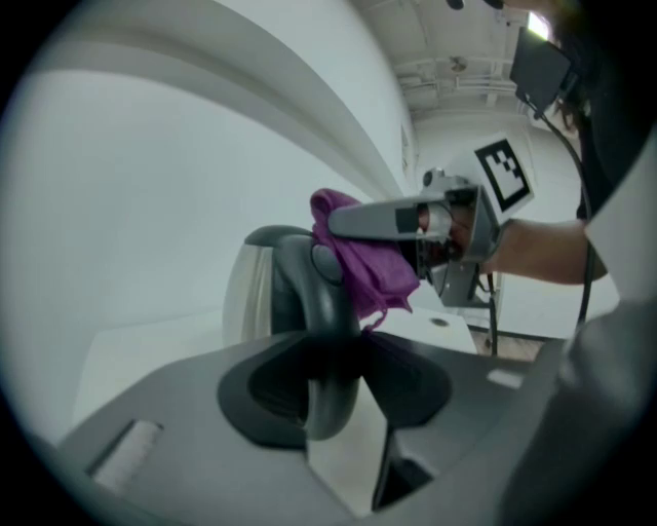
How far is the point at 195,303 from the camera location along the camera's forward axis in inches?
12.13

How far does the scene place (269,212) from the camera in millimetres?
451

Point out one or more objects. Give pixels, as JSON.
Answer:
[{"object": "cloth", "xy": [364, 259]}, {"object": "steel wall", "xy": [245, 298]}]

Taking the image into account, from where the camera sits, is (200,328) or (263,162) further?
(263,162)

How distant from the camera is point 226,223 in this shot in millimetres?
350

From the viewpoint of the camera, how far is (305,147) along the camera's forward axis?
0.513 m

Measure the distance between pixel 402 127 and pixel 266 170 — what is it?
1.561 meters

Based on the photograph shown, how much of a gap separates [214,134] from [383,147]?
2.625 ft

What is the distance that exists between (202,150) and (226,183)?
10.2 centimetres

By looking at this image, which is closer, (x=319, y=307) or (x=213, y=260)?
(x=319, y=307)

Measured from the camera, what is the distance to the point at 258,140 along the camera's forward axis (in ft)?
1.192

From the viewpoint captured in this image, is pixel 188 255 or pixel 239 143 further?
pixel 239 143

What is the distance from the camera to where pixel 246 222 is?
1.304 feet

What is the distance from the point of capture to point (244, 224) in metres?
0.393

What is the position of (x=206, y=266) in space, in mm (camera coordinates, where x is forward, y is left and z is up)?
(325, 308, -16)

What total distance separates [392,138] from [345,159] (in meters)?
0.497

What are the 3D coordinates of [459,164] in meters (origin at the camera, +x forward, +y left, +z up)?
(1.443, -1.649, 1.219)

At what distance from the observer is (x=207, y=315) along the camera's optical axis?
1.071 ft
